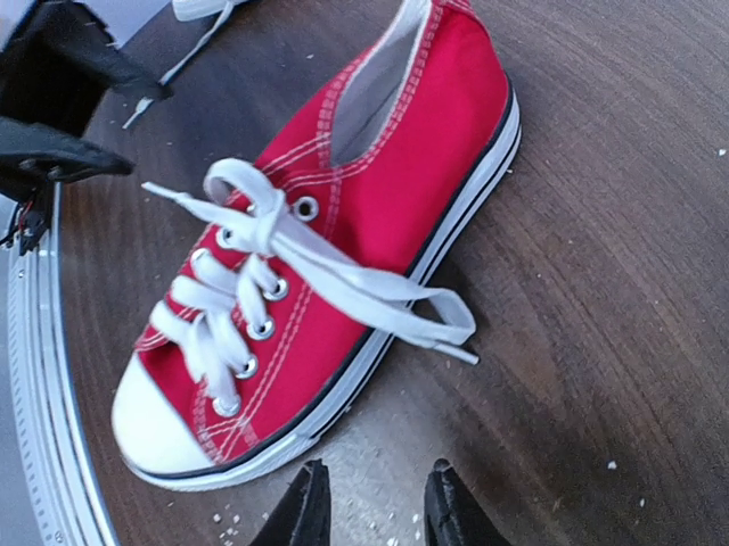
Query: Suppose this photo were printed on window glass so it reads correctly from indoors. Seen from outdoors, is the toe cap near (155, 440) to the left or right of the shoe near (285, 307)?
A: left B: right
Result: B
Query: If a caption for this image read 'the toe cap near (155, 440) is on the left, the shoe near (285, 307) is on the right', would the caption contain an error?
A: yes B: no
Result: B
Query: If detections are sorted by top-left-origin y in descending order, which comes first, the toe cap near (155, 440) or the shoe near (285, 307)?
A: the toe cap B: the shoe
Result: A
